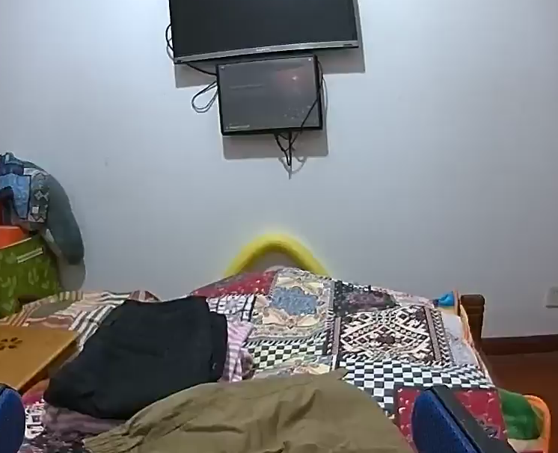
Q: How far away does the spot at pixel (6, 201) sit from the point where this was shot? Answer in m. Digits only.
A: 1.708
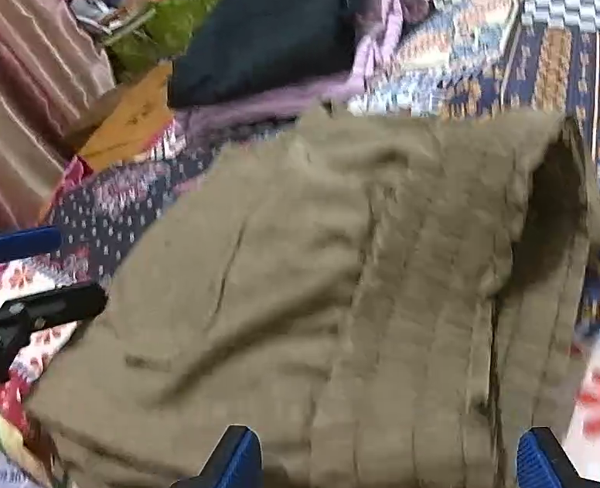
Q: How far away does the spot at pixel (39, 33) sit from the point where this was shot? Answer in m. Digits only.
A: 1.614
